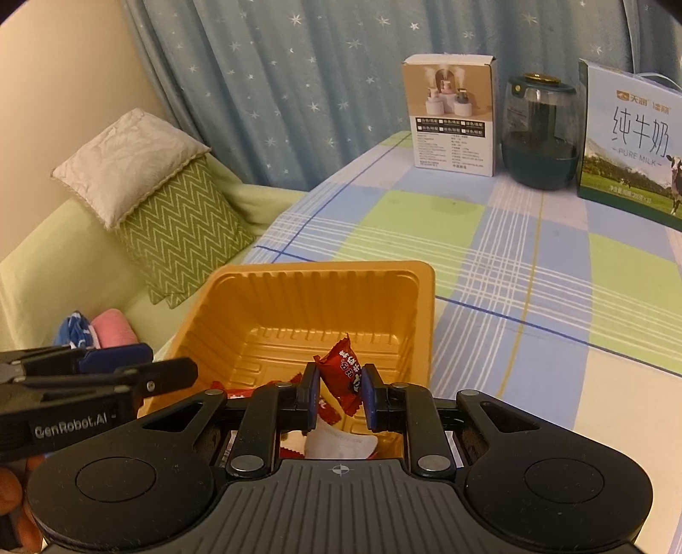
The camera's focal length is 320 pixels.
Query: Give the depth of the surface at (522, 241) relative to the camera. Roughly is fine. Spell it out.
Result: Thirty-three centimetres.
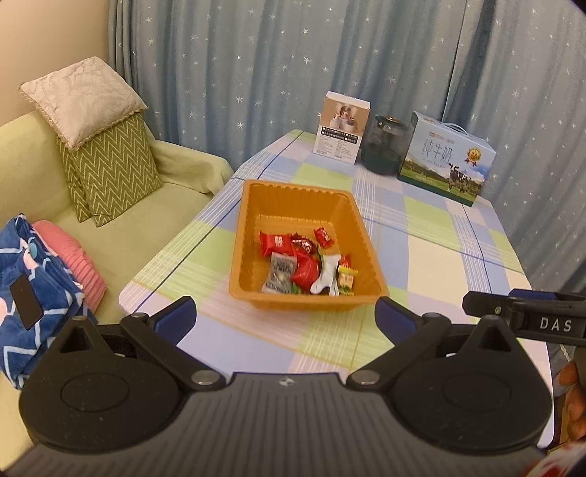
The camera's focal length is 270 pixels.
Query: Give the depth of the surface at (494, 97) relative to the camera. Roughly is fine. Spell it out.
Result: Sixty-six centimetres.
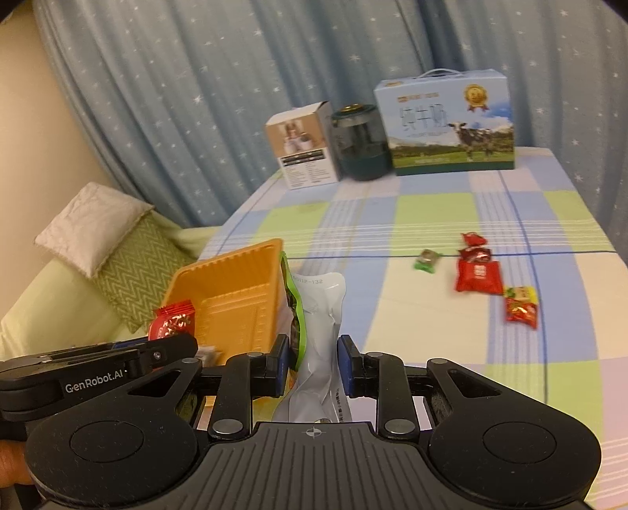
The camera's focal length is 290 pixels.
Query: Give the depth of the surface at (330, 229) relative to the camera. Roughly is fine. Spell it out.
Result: Fifty-five centimetres.
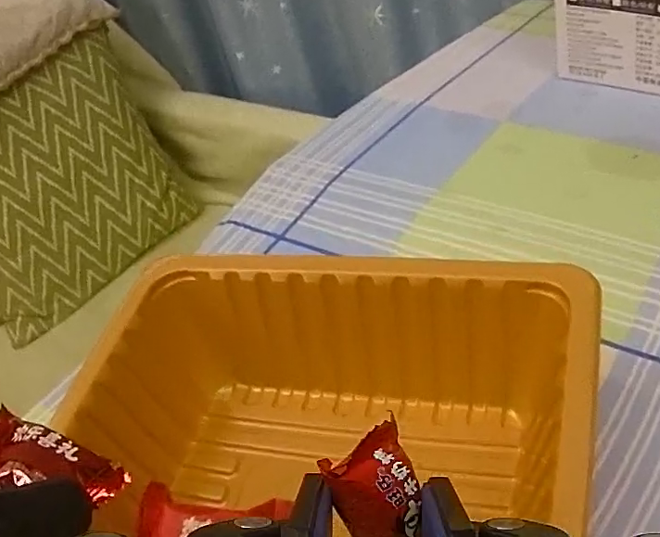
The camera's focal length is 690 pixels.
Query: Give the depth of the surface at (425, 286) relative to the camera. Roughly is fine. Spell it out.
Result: Twenty-nine centimetres.
